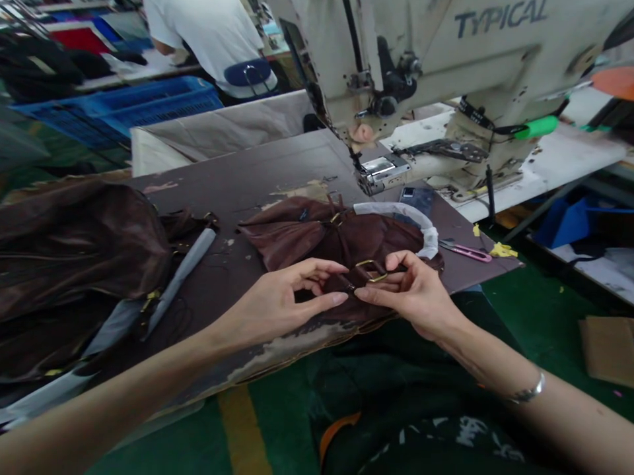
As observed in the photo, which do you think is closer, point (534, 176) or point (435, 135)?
point (534, 176)

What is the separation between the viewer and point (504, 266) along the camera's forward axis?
289mm

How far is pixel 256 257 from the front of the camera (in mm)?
493

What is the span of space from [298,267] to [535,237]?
1146 millimetres

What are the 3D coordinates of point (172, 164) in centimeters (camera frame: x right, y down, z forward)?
(-55.8, -39.7, 106.1)

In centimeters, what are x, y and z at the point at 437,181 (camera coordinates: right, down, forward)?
(30.2, -19.3, 46.8)

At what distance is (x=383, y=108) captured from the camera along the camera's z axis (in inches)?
8.84

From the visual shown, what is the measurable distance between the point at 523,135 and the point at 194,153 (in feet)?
4.501

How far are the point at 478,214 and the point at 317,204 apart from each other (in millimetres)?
363

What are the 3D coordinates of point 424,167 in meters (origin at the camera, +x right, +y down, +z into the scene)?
(0.197, -0.178, 0.352)

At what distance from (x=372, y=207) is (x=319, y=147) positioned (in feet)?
1.507

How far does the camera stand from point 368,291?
21.5 centimetres

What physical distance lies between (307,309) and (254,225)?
0.294 metres

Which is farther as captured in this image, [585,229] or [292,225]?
[585,229]

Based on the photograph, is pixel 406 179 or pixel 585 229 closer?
pixel 406 179

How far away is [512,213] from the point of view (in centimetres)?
88.9

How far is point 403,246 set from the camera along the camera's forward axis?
1.139 ft

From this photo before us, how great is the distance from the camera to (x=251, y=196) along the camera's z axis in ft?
2.047

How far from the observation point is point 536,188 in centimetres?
37.7

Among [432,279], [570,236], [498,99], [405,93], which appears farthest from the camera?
[570,236]

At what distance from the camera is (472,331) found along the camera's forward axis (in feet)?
0.511

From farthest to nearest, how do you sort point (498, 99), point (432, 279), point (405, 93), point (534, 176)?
point (534, 176), point (498, 99), point (405, 93), point (432, 279)

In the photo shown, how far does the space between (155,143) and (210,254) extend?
0.953 m
